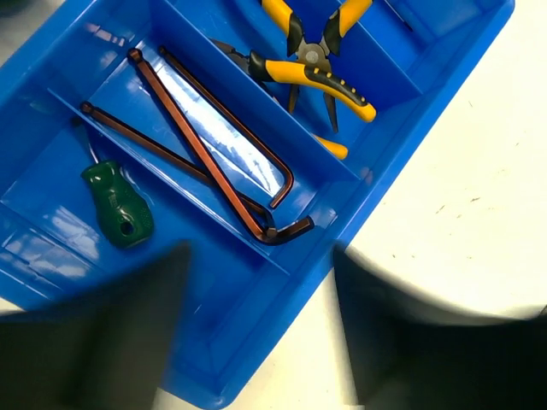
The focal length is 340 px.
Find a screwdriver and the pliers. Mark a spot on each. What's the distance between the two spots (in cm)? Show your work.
Screwdriver: pixel (124, 215), depth ≈ 21.7 cm
Pliers: pixel (310, 70), depth ≈ 22.7 cm
Difference across the image ≈ 15.7 cm
Depth difference = 22.7 - 21.7 = 1.0 cm
Distance = √(difference across the image² + depth difference²) = √(15.7² + 1.0²) = 15.7 cm
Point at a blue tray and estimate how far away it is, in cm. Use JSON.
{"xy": [251, 286], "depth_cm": 25.9}
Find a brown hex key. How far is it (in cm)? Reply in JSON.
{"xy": [268, 235], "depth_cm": 24.8}
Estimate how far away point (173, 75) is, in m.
0.248
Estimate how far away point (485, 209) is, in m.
0.345
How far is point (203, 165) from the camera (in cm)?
25.2
